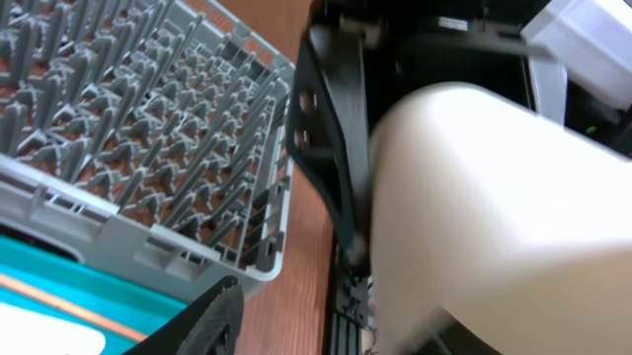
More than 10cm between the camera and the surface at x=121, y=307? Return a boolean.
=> True
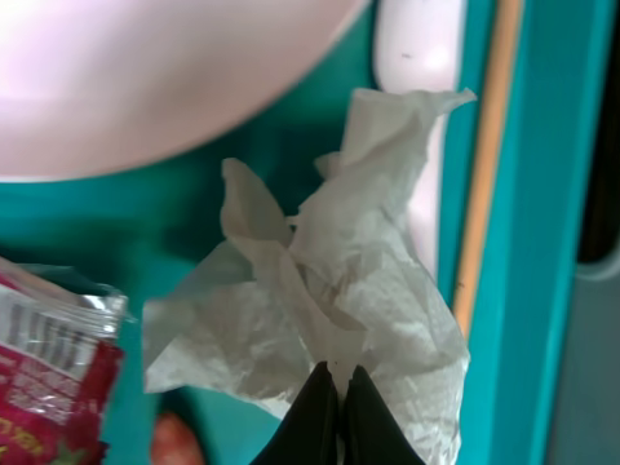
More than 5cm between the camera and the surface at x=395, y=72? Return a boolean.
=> True
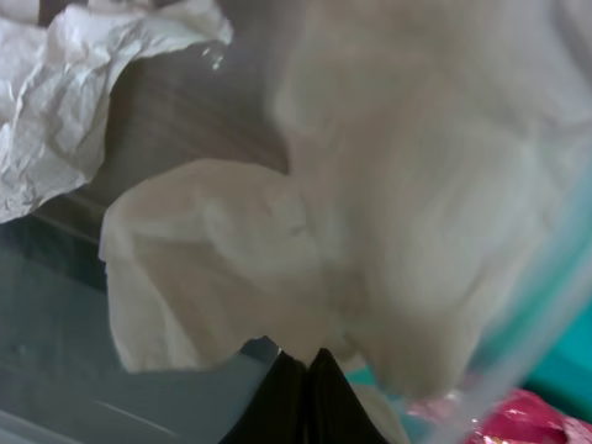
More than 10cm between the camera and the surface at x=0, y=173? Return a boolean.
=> True
